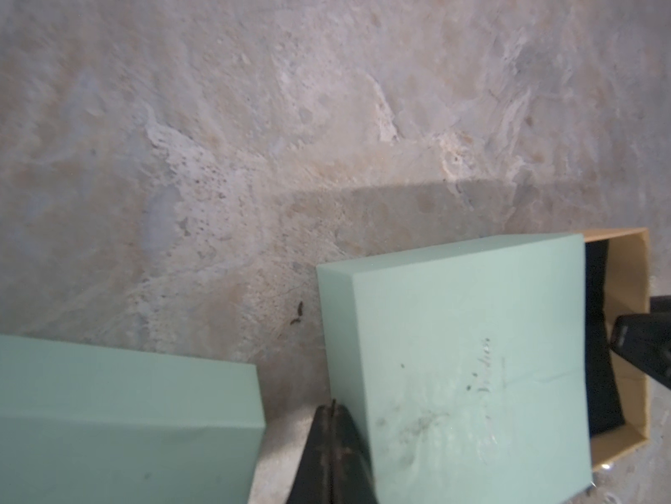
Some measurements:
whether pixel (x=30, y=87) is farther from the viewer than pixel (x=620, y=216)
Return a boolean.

False

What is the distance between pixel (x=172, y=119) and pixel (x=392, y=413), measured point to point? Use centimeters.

10.9 cm

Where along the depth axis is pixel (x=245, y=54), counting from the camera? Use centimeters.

9.7 cm

